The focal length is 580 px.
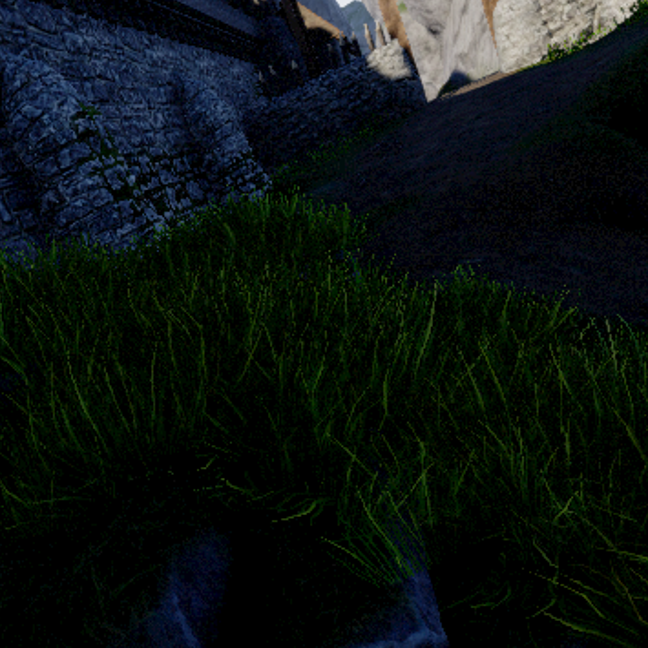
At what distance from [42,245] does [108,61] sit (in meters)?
7.84

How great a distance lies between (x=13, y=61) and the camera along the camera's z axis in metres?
10.9

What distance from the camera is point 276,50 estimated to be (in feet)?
117

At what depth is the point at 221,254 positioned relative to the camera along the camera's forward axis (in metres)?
6.68

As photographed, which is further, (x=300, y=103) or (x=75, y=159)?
(x=300, y=103)

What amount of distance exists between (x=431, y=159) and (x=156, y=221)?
757cm

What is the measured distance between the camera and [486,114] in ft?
59.6

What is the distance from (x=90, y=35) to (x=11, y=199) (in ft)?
24.6

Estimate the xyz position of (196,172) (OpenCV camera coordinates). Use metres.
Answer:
(-4.44, -5.19, 19.68)

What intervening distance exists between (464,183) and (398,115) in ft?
51.2

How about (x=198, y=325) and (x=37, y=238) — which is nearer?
(x=198, y=325)

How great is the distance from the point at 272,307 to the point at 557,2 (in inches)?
1047

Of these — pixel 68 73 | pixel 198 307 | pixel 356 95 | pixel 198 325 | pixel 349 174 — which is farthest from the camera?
pixel 356 95

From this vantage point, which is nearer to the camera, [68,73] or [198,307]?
[198,307]

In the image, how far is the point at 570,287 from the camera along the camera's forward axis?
27.0 feet

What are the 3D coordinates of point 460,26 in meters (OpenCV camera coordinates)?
(12.27, -27.83, 58.33)

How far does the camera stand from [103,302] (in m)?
4.53

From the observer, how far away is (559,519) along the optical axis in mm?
3594

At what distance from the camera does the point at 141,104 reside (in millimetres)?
17078

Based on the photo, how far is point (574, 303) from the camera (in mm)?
7502

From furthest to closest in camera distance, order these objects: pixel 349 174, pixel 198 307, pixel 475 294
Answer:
pixel 349 174 → pixel 475 294 → pixel 198 307

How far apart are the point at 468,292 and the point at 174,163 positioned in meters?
13.9

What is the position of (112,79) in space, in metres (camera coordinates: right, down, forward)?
(-5.93, -6.82, 15.74)
